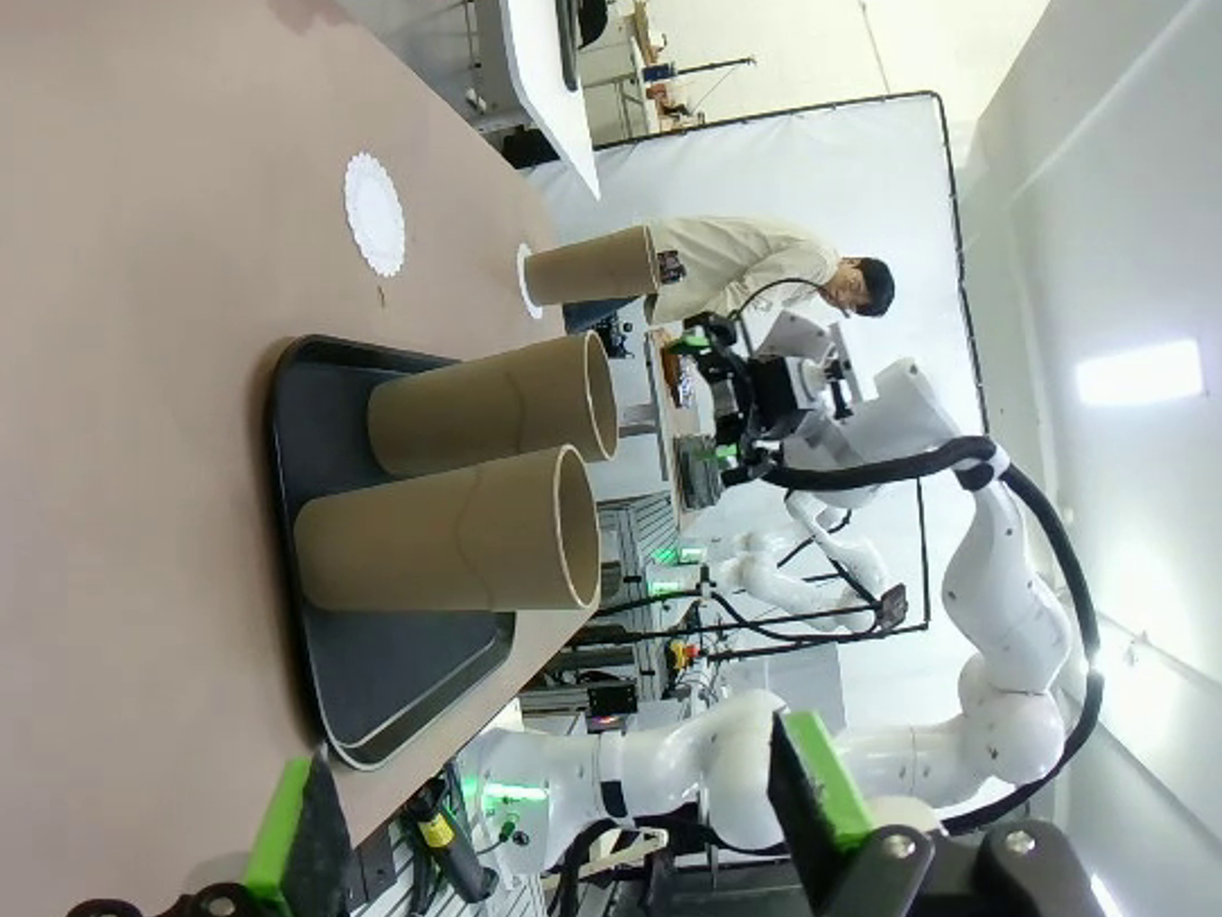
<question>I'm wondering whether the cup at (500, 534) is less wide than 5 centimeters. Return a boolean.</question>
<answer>False</answer>
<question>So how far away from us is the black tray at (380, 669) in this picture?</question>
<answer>Approx. 51 centimeters</answer>
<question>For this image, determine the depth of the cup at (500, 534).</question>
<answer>Approx. 38 centimeters</answer>
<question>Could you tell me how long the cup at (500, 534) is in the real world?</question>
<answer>Approx. 16 centimeters</answer>
